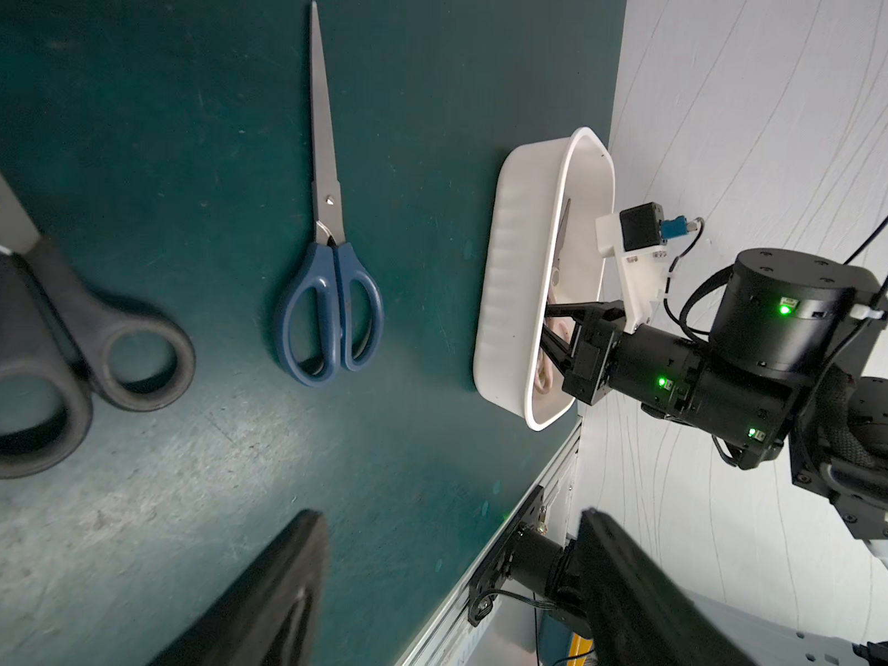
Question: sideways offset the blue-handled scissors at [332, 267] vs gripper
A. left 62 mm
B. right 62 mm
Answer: A. left 62 mm

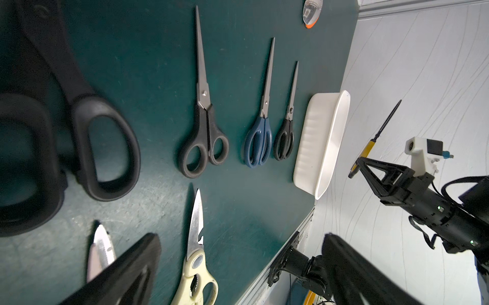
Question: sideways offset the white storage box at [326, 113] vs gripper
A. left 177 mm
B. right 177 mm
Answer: B. right 177 mm

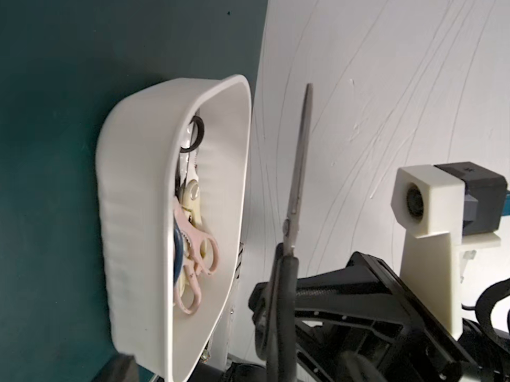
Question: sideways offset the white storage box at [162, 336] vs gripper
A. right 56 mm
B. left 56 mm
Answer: B. left 56 mm

